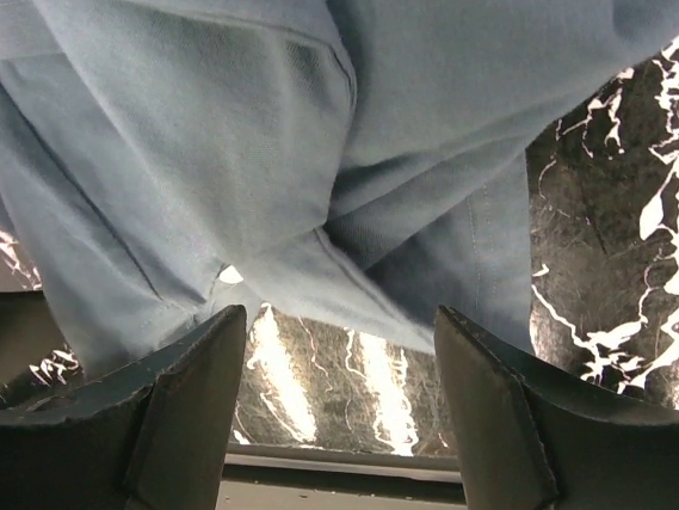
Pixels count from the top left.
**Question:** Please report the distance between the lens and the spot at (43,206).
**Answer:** about 18.0cm

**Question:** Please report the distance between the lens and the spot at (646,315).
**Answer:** about 17.6cm

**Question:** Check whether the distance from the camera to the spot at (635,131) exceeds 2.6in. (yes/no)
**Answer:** yes

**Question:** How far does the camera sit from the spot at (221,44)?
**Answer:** about 11.4cm

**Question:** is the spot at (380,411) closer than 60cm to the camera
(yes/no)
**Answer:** yes

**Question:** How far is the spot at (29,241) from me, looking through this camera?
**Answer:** about 18.8cm

